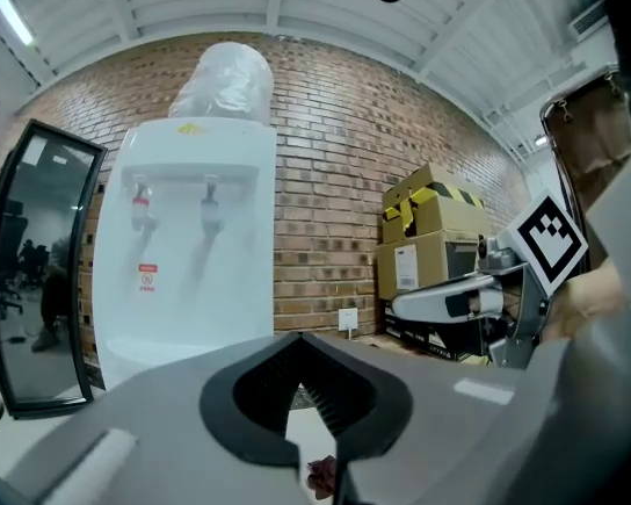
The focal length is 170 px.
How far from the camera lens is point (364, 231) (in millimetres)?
774

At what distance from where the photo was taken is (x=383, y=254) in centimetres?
70.9

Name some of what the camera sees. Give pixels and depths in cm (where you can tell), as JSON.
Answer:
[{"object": "cloth", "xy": [323, 477]}, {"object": "dispenser", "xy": [189, 252], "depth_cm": 23.0}]

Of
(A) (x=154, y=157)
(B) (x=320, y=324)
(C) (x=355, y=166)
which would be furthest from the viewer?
(C) (x=355, y=166)

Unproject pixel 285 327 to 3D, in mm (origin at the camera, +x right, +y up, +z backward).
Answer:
(-108, -288, -629)

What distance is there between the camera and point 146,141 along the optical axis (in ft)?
0.600

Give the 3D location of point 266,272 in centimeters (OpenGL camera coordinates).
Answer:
(-7.0, -2.9, -24.1)

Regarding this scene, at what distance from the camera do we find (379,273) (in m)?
0.727

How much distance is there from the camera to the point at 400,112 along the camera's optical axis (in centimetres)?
101.3

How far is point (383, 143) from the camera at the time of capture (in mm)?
893

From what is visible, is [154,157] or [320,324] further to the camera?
[320,324]

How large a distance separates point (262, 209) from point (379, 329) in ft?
2.421

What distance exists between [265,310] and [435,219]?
0.539m

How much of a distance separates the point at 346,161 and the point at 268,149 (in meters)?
0.641

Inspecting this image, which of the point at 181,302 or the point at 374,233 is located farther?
the point at 374,233

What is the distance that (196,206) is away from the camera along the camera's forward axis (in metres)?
0.240

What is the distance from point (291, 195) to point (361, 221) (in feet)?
1.078

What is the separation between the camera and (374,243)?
781mm
